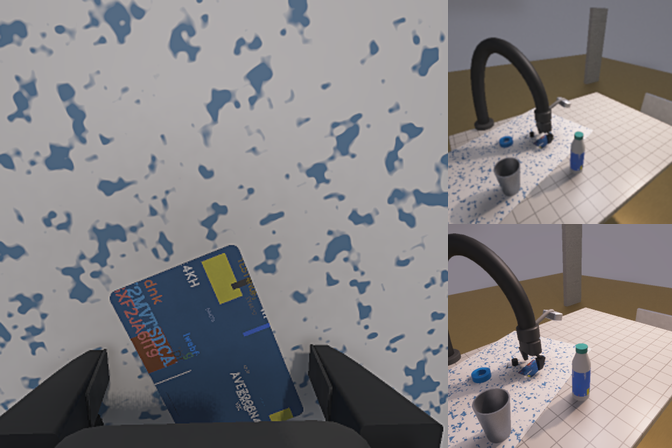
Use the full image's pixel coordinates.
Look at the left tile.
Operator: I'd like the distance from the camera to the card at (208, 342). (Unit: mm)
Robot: 162 millimetres
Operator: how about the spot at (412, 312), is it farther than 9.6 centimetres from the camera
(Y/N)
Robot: Y
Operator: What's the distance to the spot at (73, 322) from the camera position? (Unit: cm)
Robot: 15.5 centimetres
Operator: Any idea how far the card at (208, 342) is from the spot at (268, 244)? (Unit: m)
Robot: 0.048 metres
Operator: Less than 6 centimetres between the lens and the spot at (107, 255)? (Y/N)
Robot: N
